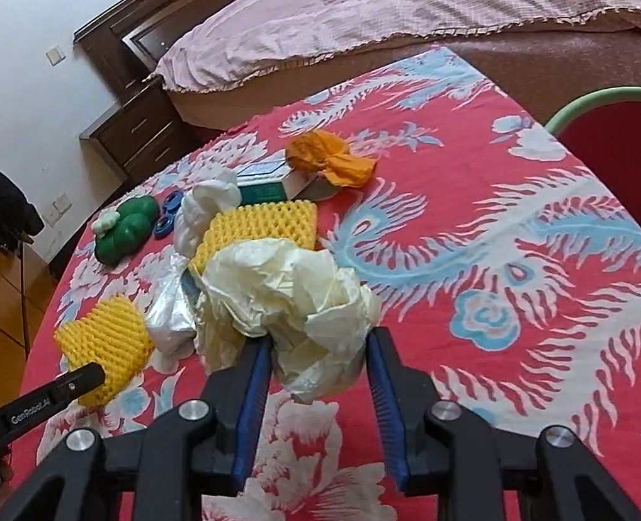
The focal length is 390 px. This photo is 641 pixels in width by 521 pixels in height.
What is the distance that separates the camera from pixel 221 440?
0.243 feet

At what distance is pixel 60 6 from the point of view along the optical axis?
4.422ft

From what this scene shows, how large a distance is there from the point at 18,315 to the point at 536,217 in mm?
1274

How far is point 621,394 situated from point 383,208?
0.188 m

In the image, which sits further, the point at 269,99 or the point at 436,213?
the point at 269,99

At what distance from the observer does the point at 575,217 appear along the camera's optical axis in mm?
183

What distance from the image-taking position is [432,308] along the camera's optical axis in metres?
0.194

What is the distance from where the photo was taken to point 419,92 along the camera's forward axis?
0.346 metres

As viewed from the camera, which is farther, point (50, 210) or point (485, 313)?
point (50, 210)

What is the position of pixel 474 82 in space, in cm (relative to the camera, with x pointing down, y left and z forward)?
(-16.6, -14.6, 31.6)

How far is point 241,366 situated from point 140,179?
1.851 m

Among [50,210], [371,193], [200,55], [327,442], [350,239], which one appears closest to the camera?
[327,442]

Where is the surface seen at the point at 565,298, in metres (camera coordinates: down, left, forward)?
(0.020, -0.119, 0.160)

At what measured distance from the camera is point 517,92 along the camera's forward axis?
620 millimetres

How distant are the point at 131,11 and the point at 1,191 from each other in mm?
1224

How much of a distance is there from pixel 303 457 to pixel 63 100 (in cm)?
213.8

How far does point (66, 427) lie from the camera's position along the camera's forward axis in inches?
9.92

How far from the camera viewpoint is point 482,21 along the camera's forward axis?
0.604 m

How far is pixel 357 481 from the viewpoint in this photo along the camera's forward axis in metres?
0.151

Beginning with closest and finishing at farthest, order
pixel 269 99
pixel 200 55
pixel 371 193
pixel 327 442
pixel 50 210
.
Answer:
pixel 327 442 → pixel 371 193 → pixel 269 99 → pixel 200 55 → pixel 50 210

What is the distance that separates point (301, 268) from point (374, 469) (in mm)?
101

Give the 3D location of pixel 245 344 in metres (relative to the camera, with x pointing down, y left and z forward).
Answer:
(0.024, 0.021, 0.108)

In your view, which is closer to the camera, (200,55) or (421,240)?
(421,240)
